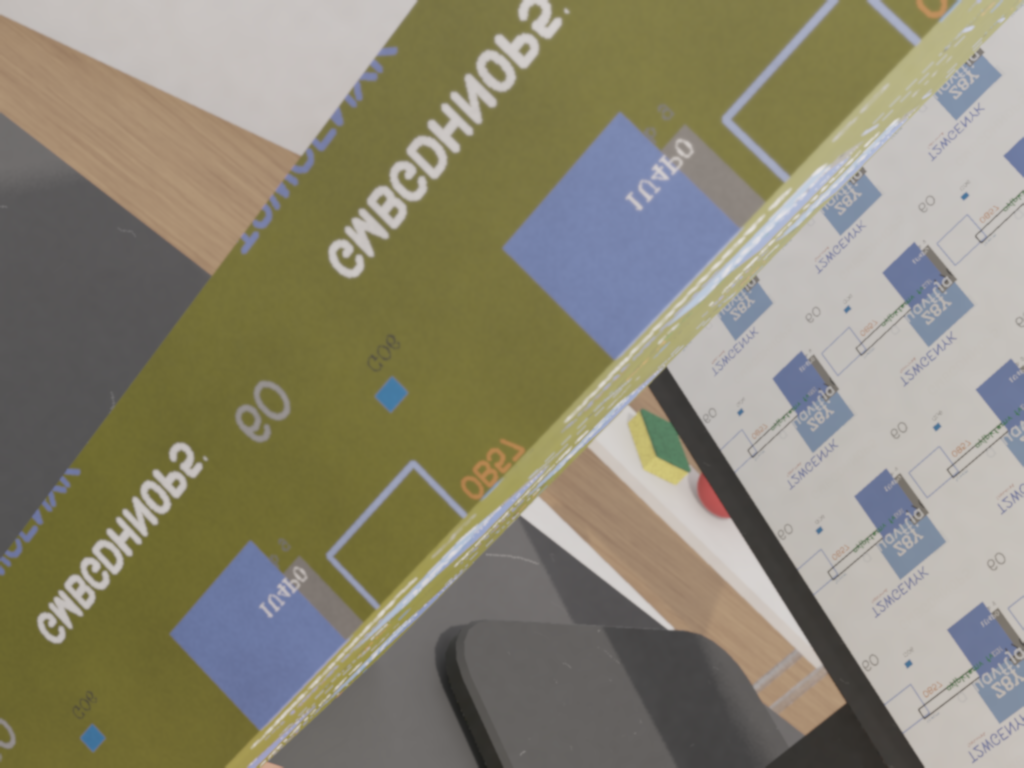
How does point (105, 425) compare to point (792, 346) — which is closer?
point (105, 425)

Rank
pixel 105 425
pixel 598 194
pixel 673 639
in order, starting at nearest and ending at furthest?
pixel 598 194
pixel 105 425
pixel 673 639

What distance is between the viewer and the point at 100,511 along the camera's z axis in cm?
23.8

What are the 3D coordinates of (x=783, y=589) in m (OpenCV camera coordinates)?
(0.093, 0.071, 0.489)

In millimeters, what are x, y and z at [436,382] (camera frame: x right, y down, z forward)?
(-11, 0, 209)

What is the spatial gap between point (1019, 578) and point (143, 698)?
0.29 metres

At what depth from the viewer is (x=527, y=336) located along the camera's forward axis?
0.661ft

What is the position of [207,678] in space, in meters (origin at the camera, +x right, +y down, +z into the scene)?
(-0.051, 0.049, 0.239)

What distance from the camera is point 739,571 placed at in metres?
1.87

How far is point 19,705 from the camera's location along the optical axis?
257mm

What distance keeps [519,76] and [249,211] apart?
8.133ft

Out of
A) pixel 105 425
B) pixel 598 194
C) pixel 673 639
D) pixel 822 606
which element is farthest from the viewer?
pixel 673 639

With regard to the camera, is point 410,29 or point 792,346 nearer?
point 410,29

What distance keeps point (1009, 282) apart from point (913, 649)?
120mm

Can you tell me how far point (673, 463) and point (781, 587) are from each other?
1.41 metres

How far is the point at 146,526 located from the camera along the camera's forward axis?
236 mm

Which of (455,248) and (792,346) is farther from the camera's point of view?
(792,346)

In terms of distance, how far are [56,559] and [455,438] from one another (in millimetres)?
81

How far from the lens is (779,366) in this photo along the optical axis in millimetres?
504

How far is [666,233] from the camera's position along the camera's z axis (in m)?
0.19

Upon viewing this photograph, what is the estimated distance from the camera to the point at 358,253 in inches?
8.20

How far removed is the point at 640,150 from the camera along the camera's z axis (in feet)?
0.62

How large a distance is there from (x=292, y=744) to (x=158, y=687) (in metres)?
0.18
